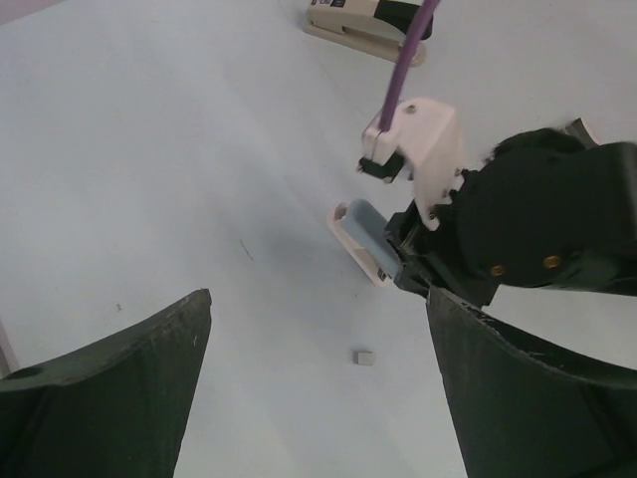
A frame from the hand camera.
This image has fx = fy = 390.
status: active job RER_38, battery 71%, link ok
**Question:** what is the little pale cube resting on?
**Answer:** the pale tabletop

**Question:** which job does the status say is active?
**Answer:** RER_38

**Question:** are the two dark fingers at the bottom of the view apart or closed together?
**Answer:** they're apart, with a wide gap between them.

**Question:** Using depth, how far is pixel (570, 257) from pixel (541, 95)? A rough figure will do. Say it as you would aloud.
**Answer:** seventeen inches

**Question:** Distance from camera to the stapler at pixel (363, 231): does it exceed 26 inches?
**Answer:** no

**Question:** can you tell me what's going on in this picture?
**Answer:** a black robotic arm or gripper with a white part and a purple rod is reaching toward a small light-blue and white object on a pale tabletop, with a few other small items around.

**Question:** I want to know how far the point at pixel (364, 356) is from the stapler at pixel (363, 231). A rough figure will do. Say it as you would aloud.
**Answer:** five inches

